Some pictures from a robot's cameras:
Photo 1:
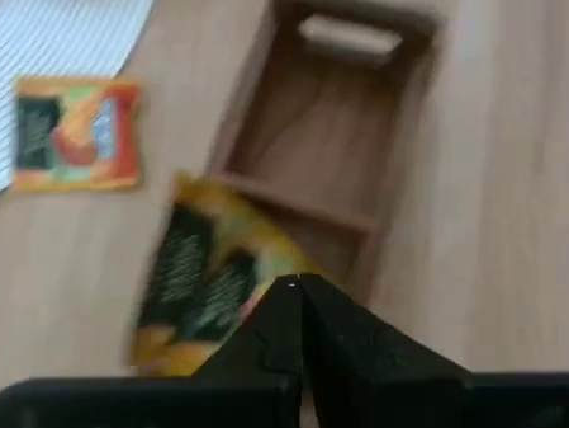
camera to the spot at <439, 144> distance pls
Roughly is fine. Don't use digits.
Eight inches
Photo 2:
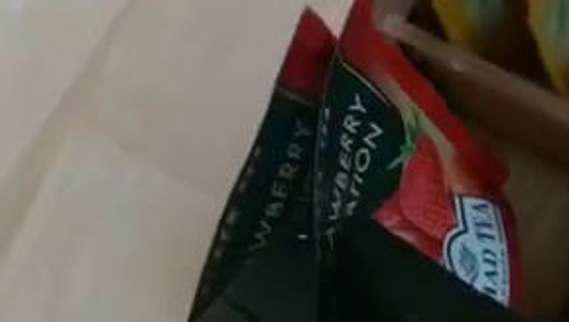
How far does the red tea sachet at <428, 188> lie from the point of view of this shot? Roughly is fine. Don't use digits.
Four inches
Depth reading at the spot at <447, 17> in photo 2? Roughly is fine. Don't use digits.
Five inches
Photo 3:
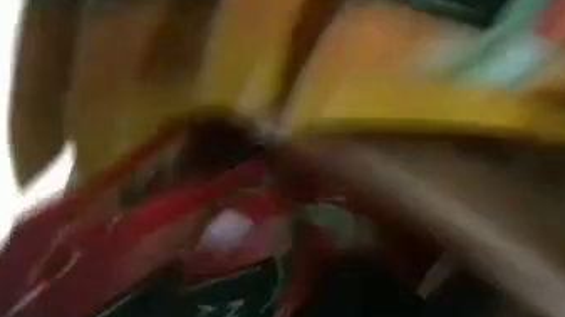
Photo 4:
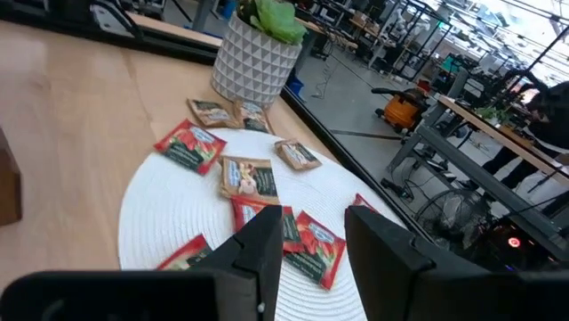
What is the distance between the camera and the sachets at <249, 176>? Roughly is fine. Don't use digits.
Thirteen inches
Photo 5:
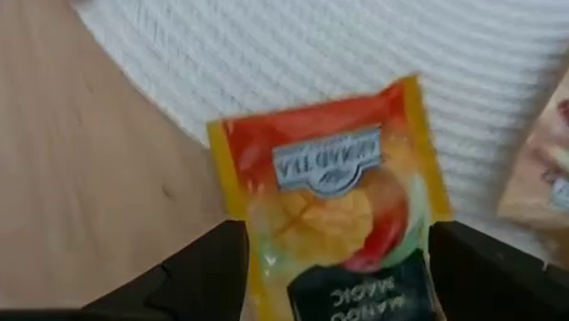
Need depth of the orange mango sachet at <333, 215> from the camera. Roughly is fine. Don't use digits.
Four inches
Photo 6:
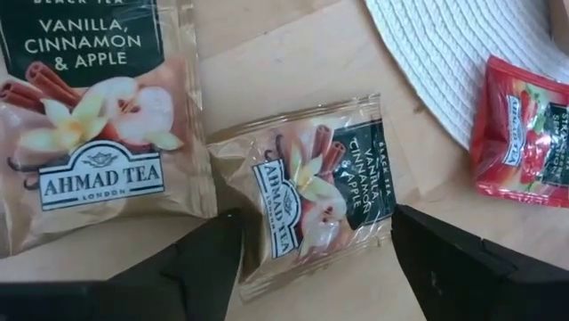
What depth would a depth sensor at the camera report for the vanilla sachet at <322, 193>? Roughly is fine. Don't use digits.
Four inches
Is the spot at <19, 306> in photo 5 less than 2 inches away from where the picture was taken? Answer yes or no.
No
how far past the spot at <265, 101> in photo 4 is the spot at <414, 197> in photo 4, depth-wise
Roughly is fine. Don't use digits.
Seventy-nine inches
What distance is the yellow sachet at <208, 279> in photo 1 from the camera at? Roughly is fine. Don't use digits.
Six inches
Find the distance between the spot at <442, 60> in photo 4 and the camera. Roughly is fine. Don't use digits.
One hundred seventy-four inches
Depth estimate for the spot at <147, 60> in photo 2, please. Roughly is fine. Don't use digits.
Six inches
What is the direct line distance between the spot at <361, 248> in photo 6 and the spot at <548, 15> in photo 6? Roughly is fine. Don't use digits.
Five inches
